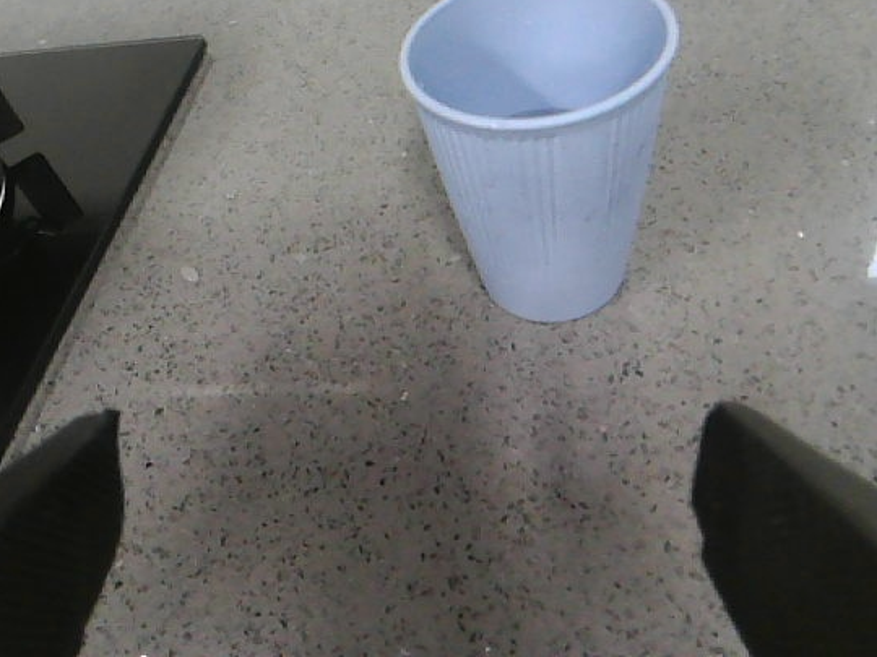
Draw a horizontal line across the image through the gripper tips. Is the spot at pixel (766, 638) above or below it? below
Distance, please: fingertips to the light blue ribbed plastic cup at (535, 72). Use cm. 20 cm
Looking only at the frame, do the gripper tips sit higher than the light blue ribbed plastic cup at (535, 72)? no
